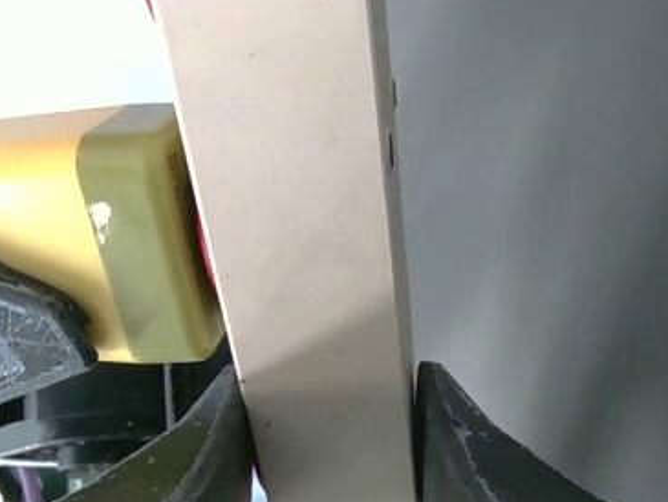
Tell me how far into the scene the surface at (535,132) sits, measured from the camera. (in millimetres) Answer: I'd estimate 178 millimetres.
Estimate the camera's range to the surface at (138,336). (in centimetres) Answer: It's 11.8 centimetres away.
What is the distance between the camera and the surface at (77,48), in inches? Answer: That's 23.2 inches.
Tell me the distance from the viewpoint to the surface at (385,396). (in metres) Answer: Somewhere near 0.123 metres.
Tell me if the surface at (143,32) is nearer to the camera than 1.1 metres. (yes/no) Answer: Yes.
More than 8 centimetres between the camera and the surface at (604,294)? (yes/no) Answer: Yes.
